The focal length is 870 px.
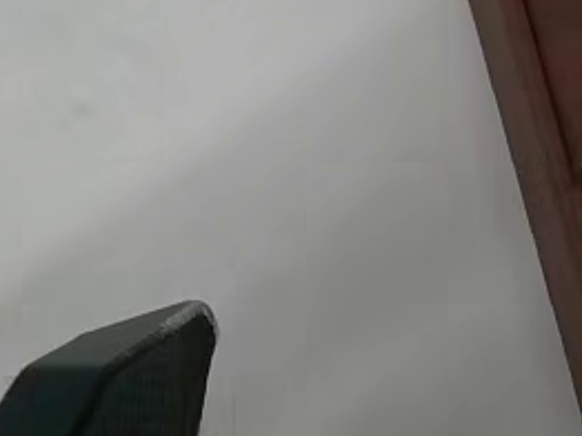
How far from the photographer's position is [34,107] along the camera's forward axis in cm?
15.3

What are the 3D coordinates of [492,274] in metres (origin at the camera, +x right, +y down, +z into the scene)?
(0.031, 0.009, 0.134)

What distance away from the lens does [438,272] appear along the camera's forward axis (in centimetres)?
13.5

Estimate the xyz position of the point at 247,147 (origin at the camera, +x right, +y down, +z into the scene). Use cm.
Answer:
(-0.7, -1.1, 14.5)

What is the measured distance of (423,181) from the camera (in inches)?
5.49

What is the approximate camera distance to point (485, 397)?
12.9cm

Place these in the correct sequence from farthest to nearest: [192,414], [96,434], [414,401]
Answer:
[414,401], [192,414], [96,434]

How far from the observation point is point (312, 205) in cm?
14.1

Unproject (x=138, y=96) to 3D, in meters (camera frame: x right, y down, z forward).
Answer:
(-0.024, -0.020, 0.151)

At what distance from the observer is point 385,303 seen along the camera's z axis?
13.5cm

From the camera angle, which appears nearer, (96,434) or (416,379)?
(96,434)

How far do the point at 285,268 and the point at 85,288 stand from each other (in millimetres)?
31

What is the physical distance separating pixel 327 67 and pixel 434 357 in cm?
5.1

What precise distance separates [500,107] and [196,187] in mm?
51

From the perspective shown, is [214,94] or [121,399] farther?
[214,94]

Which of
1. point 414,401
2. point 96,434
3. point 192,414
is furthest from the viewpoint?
point 414,401

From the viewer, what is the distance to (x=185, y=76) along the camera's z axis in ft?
0.493

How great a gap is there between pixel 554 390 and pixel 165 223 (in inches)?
2.62

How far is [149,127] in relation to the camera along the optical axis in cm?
14.9

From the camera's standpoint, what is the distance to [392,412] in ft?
0.425

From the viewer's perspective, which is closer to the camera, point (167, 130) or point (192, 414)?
point (192, 414)

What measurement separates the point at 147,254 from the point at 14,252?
0.070 ft

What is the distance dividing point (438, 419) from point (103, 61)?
3.18 inches
